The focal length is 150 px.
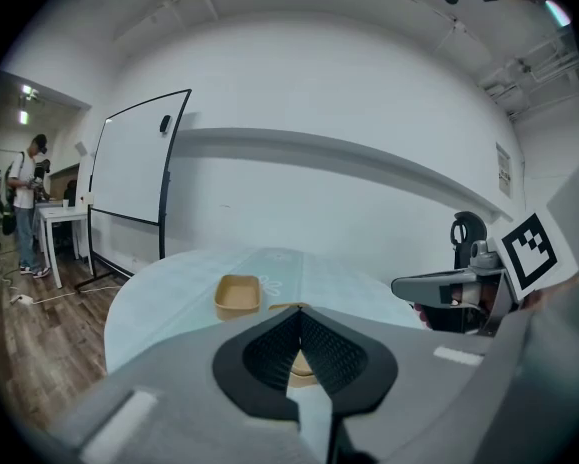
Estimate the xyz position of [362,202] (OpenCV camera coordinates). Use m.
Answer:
(0.507, -0.208, 0.971)

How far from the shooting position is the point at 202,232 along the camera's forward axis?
3.604 feet

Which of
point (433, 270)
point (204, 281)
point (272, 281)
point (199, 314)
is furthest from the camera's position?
point (433, 270)

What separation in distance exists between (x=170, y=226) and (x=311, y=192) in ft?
3.914

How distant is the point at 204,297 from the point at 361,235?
3.232ft

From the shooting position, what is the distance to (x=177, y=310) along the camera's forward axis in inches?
11.89

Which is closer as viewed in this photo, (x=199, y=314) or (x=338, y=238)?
(x=199, y=314)

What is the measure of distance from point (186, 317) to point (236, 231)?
0.822 metres

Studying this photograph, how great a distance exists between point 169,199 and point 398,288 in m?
1.529

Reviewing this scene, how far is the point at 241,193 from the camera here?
103.8 centimetres

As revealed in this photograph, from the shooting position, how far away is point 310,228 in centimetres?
102.4

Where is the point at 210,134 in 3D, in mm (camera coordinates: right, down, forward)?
(-592, -716, 943)

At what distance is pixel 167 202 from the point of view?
3.607 ft

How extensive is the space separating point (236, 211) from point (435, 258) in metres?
1.677

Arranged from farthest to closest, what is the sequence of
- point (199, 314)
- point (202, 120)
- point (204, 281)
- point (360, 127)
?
point (202, 120), point (360, 127), point (204, 281), point (199, 314)

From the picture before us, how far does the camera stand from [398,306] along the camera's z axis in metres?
0.432

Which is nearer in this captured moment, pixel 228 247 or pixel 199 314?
pixel 199 314

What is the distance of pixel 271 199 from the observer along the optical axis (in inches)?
40.36

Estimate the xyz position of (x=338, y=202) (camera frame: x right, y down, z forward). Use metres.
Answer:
(0.334, -0.204, 0.987)

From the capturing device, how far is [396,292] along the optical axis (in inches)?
6.25

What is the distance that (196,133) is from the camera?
0.926 meters

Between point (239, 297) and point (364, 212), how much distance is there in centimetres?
93.8
